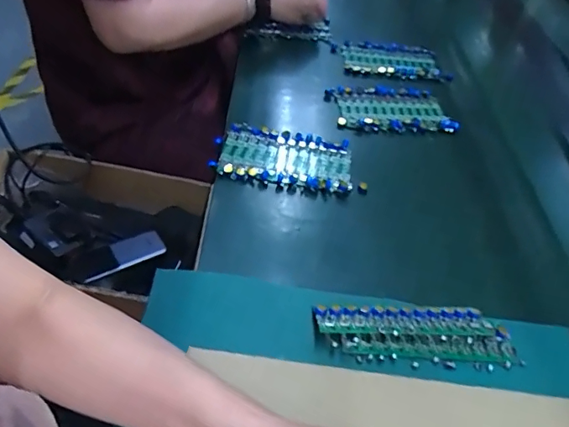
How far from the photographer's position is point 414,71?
803mm

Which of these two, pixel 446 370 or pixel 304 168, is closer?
pixel 446 370

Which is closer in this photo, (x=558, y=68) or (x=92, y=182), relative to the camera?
(x=92, y=182)

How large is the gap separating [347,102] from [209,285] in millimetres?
385

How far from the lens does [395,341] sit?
1.422 ft

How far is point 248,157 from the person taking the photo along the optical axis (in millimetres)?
602

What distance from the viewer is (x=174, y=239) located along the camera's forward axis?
2.559 feet

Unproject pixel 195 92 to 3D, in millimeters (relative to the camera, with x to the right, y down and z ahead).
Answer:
(-154, -211, 842)

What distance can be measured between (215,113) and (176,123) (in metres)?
0.073

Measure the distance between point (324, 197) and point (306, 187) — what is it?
2.5 centimetres

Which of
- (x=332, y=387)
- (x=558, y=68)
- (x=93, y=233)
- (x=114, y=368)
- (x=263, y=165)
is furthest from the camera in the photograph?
(x=558, y=68)

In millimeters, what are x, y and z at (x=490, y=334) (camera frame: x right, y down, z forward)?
(188, 110, 442)

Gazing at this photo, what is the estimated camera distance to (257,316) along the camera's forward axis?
45.5cm

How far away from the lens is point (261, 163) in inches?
23.32

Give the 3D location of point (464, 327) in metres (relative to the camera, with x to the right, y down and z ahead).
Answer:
(0.164, 0.104, 0.440)

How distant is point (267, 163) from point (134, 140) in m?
0.287

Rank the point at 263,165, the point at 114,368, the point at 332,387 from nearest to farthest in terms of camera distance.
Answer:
the point at 114,368
the point at 332,387
the point at 263,165

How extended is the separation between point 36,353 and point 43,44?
0.594 metres

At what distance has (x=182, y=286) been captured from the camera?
0.463 m

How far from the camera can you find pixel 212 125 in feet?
2.769

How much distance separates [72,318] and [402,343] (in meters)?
0.274

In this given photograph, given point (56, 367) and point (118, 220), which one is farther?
point (118, 220)

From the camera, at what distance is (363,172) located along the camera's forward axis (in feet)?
2.053
